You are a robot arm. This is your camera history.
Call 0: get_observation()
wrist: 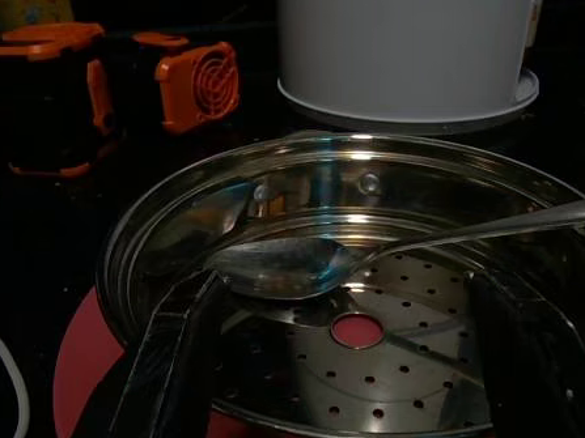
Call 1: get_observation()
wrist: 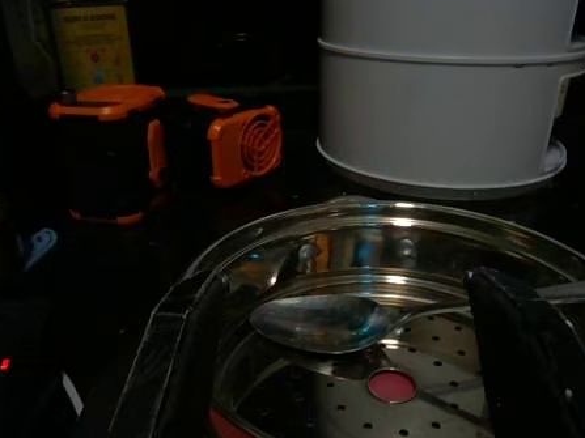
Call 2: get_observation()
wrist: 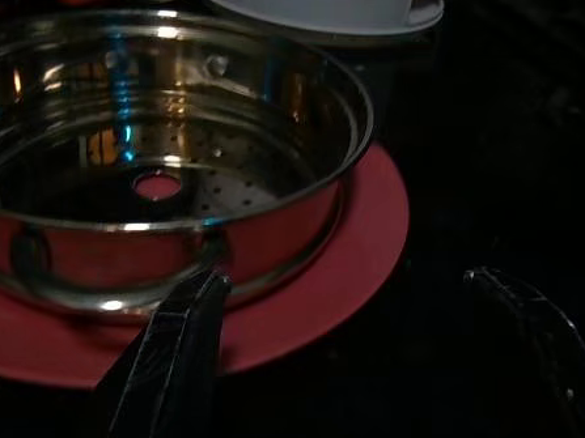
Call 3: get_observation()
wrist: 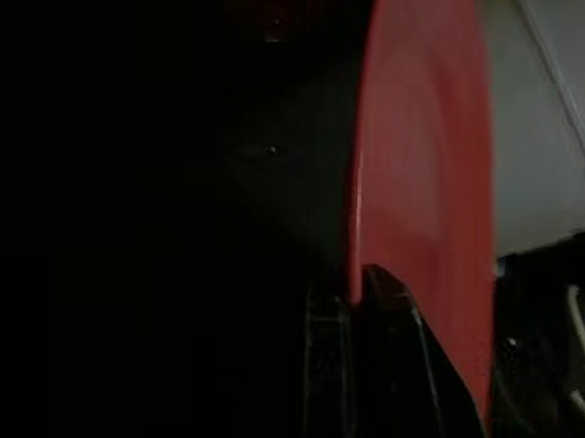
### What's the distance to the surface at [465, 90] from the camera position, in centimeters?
22.6 centimetres

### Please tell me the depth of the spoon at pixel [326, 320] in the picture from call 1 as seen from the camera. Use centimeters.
24.4 centimetres

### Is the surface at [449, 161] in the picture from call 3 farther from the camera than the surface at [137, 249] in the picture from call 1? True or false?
false

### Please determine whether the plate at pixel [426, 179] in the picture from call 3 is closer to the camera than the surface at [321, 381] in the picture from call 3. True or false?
false

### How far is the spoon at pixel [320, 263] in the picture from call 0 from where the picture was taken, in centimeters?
22.1 centimetres

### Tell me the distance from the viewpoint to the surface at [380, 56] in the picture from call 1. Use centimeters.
39.8 centimetres

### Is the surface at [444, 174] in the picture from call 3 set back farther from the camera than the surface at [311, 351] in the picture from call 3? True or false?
true

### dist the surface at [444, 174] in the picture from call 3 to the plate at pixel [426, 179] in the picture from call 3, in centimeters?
2.2 centimetres

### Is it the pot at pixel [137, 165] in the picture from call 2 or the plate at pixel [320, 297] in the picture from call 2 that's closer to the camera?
the plate

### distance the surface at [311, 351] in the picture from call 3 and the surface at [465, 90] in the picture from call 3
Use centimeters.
18.2 centimetres

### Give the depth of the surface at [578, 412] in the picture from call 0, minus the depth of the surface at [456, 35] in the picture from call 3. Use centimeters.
-14.1 centimetres

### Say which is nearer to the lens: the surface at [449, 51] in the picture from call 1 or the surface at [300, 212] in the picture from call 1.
the surface at [300, 212] in the picture from call 1

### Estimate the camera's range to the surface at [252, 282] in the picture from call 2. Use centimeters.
17.9 centimetres

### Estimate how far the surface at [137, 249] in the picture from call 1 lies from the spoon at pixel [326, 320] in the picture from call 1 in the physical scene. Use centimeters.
16.3 centimetres

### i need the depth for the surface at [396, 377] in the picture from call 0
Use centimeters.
18.4 centimetres

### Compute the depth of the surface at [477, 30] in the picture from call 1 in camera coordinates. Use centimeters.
37.0 centimetres

